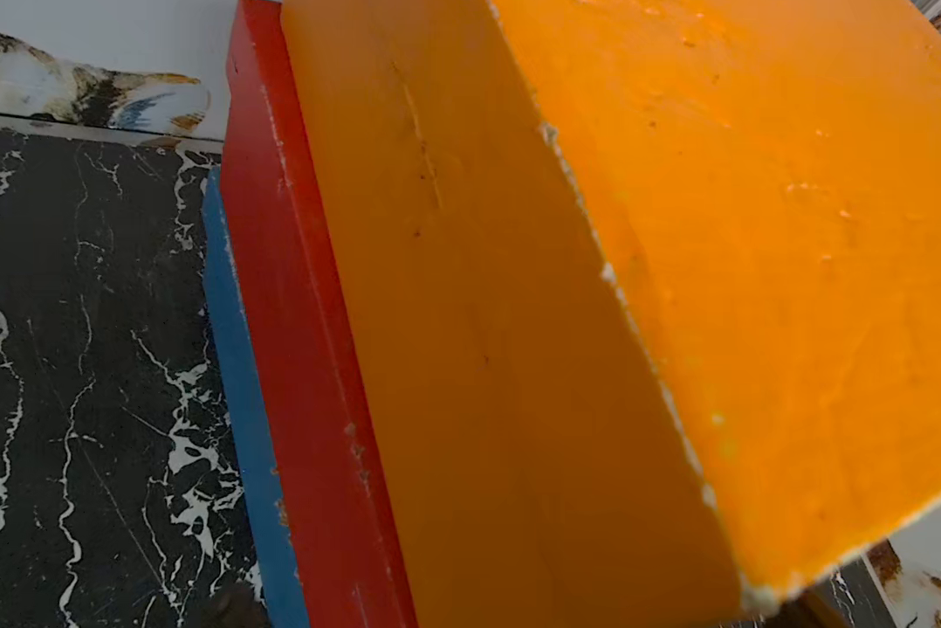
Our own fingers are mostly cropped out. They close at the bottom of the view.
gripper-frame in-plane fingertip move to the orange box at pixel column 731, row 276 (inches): 1.4 right / 1.7 up
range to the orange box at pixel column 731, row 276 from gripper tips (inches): 2.5
